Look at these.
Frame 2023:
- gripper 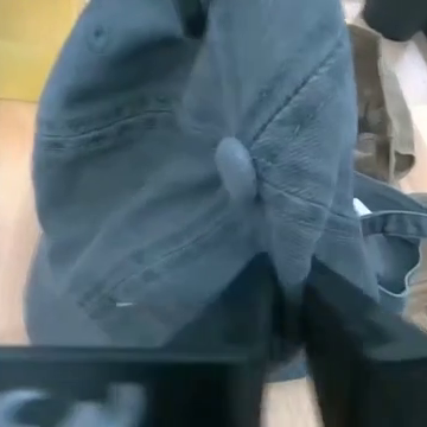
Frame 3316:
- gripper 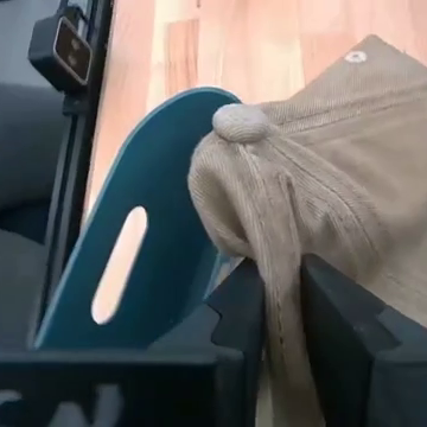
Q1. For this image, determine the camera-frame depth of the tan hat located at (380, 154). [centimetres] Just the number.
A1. 11.4

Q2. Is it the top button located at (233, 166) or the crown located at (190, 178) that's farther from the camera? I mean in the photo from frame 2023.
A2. crown

